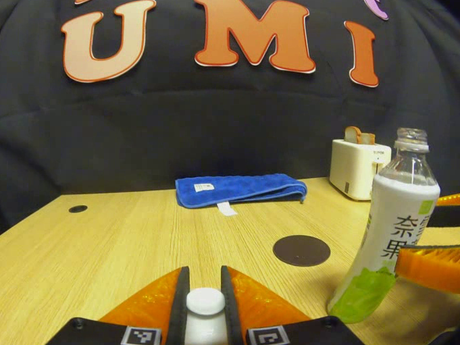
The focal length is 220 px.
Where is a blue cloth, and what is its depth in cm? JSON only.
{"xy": [236, 189], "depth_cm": 60.5}
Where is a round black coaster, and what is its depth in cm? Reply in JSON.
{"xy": [298, 250], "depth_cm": 33.3}
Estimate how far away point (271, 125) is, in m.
0.62
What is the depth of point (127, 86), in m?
0.54
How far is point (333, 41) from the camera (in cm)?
47.5
